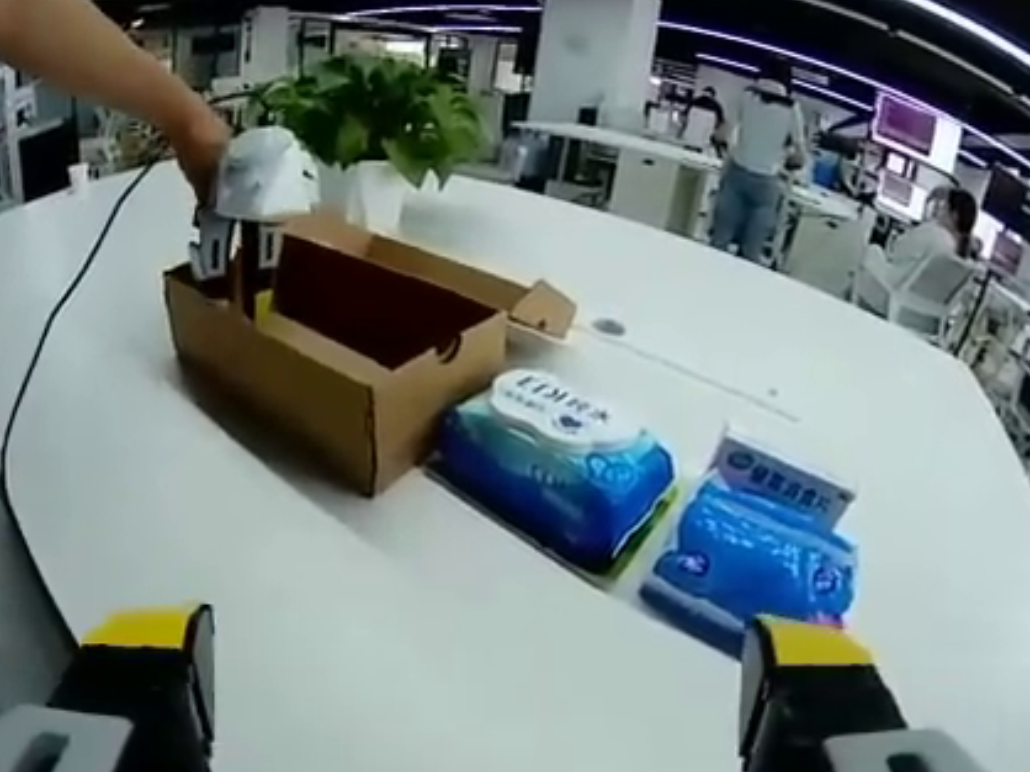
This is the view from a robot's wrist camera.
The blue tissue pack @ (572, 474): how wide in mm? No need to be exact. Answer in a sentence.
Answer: To fit around the blue tissue pack @ (572, 474), the fingers should spread 102 mm.
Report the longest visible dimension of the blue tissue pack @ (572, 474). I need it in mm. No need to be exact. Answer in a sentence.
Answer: The object referred to as the blue tissue pack @ (572, 474) is roughly 146 mm long.
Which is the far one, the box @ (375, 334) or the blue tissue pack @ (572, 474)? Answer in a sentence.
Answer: Comparing the blue tissue pack @ (572, 474) and the box @ (375, 334), the more distant object is the box.
